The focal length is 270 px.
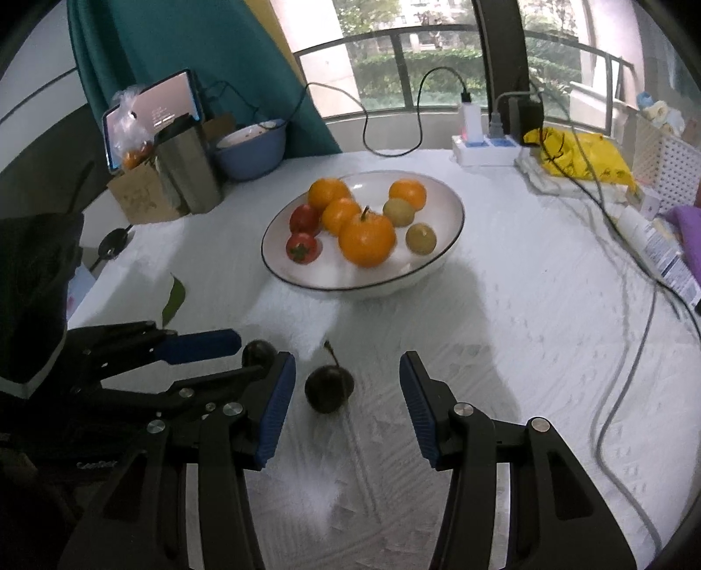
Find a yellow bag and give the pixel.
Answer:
(579,161)

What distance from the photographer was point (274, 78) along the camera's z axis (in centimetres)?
33.7

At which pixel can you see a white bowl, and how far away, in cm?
(351, 290), 16.5 cm

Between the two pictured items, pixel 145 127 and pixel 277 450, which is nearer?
pixel 277 450

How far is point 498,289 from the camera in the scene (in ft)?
0.559

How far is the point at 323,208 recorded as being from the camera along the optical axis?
0.823 ft

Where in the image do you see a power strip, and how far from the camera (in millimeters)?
(486, 151), 291 millimeters

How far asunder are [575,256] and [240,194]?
0.471m

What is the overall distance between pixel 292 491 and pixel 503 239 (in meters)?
0.241

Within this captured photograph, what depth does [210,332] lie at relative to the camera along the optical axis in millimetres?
159

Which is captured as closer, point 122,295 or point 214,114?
point 122,295

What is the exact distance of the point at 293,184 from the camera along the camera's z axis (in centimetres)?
38.2

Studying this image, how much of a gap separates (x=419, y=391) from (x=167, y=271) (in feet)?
1.134

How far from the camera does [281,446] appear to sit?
13.4cm

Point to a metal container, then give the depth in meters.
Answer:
[189, 171], 0.342 meters

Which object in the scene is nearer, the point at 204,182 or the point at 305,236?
the point at 305,236

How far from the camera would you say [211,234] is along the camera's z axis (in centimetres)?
33.7

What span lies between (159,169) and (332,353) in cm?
41.4

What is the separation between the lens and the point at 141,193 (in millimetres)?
391

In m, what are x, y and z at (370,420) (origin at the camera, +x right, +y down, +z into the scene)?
(0.013, 0.073, 0.135)

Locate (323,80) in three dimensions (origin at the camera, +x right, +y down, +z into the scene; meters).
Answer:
(-0.171, -1.538, 1.576)

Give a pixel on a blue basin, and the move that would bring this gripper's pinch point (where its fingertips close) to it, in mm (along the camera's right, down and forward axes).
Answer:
[252,149], offset (-156, -262, 256)
